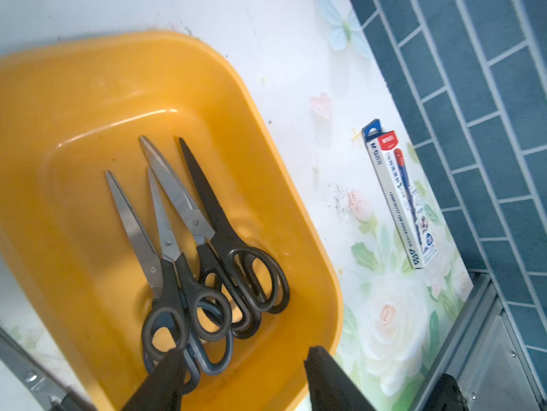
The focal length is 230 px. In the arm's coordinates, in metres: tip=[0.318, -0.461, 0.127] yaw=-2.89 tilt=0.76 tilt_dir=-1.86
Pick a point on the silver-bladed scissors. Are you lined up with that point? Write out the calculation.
Silver-bladed scissors: at (55, 398)
Where the gripper would land if lowered vertically: (196, 310)
Offset right in the image ≈ -0.084 m
Offset up in the image ≈ -0.050 m
Image right, in the arm's axes = (cos(yaw), sin(yaw)) = (cos(-2.89), sin(-2.89)) = (-0.969, -0.249)
Image up, in the arm's axes = (-sin(yaw), cos(yaw)) = (0.249, -0.969)
Move = offset right × image right + offset up × image up = -0.084 × (-0.969, -0.249) + (-0.050) × (0.249, -0.969) = (0.069, 0.069) m
New position = tip + move = (0.318, -0.461) + (0.069, 0.069) = (0.387, -0.392) m
Length of the move = √(0.069² + 0.069²) = 0.098 m
Lined up (within 0.02 m)? 0.098 ≥ 0.02, so no
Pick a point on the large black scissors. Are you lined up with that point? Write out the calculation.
Large black scissors: at (171, 314)
Where the gripper would land if lowered vertically: (196, 310)
Offset right in the image ≈ -0.017 m
Offset up in the image ≈ -0.001 m
Image right, in the arm's axes = (cos(yaw), sin(yaw)) = (cos(-2.89), sin(-2.89)) = (-0.969, -0.249)
Image up, in the arm's axes = (-sin(yaw), cos(yaw)) = (0.249, -0.969)
Move = offset right × image right + offset up × image up = -0.017 × (-0.969, -0.249) + (-0.001) × (0.249, -0.969) = (0.016, 0.005) m
New position = tip + move = (0.318, -0.461) + (0.016, 0.005) = (0.334, -0.456) m
Length of the move = √(0.016² + 0.005²) = 0.017 m
Lined up (within 0.02 m)? 0.017 < 0.02, so yes
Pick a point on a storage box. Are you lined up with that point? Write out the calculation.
Storage box: at (386, 154)
Where the gripper would land if lowered vertically: (196, 310)
Offset right in the image ≈ 0.249 m
Offset up in the image ≈ 0.161 m
Image right, in the arm's axes = (cos(yaw), sin(yaw)) = (cos(-2.89), sin(-2.89)) = (-0.969, -0.249)
Image up, in the arm's axes = (-sin(yaw), cos(yaw)) = (0.249, -0.969)
Move = offset right × image right + offset up × image up = 0.249 × (-0.969, -0.249) + 0.161 × (0.249, -0.969) = (-0.201, -0.218) m
New position = tip + move = (0.318, -0.461) + (-0.201, -0.218) = (0.117, -0.679) m
Length of the move = √((-0.201)² + (-0.218)²) = 0.297 m
Lined up (within 0.02 m)? 0.297 ≥ 0.02, so no
